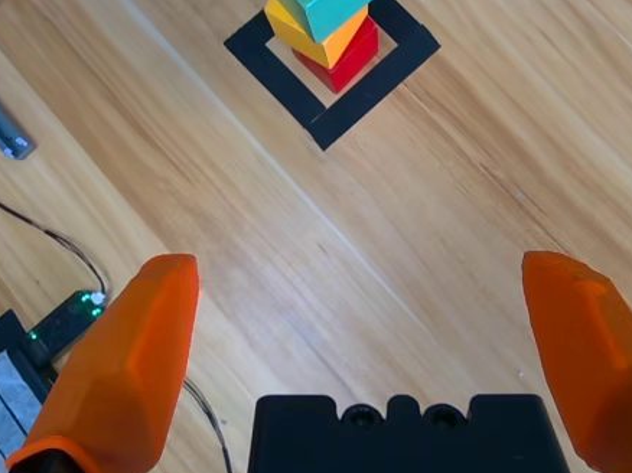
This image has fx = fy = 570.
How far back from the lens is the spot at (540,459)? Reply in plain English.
In this image, the depth of the spot at (540,459) is roughly 74 mm.
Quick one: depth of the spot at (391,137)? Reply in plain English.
The range from the camera to the spot at (391,137) is 363 mm.
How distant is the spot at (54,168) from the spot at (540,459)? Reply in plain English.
The 3D distance between the spot at (540,459) and the spot at (54,168) comes to 387 mm.
